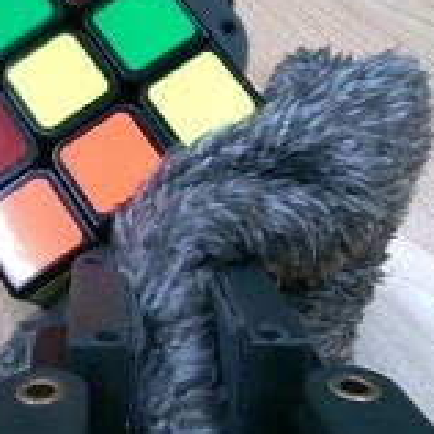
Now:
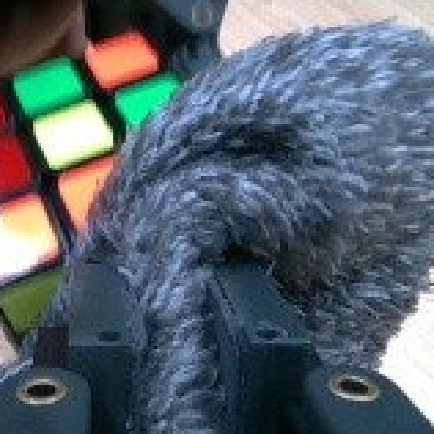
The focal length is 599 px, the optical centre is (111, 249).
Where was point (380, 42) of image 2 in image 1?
moved
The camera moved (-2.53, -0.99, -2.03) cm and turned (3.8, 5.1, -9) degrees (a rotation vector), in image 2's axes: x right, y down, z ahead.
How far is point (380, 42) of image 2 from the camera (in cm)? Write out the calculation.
Same point in image 1: it moved, so can't triangulate
Depth ≈ 9.3 cm
